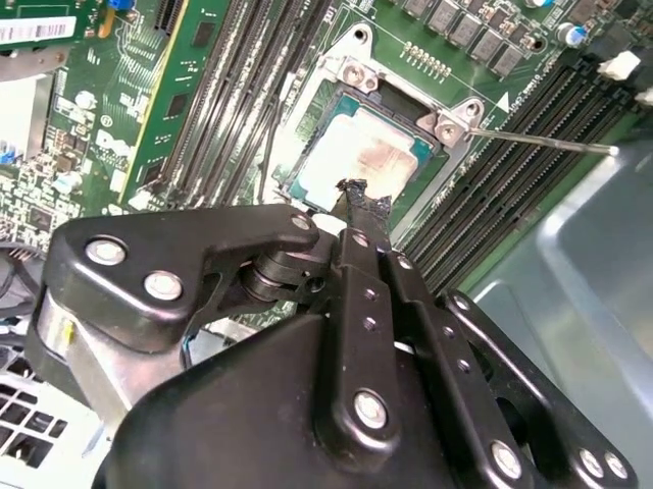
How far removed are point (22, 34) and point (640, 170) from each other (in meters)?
0.225

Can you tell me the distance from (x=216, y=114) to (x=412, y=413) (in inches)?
5.80

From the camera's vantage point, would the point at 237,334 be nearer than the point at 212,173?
No

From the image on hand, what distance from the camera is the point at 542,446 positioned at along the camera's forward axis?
87mm

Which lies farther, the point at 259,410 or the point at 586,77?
the point at 586,77

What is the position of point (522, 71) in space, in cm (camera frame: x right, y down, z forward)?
(8.0, -6.9, 16.1)

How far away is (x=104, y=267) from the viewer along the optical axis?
0.217ft

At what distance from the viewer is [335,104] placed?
0.169 metres

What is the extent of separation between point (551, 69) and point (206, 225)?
151 millimetres

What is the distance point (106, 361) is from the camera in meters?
0.065

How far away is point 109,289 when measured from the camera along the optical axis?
6.4cm

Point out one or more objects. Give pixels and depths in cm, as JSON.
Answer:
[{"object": "chip", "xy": [362, 164], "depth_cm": 17.8}, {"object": "thin lever", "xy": [541, 141], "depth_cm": 12.8}]

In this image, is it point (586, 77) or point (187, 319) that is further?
point (586, 77)

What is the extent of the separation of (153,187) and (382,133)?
0.351 feet

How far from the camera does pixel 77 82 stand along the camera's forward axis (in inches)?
6.91

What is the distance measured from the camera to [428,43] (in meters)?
0.158

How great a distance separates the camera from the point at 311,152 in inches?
7.01

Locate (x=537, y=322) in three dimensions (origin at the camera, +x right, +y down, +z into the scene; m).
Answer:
(0.091, 0.034, 0.172)
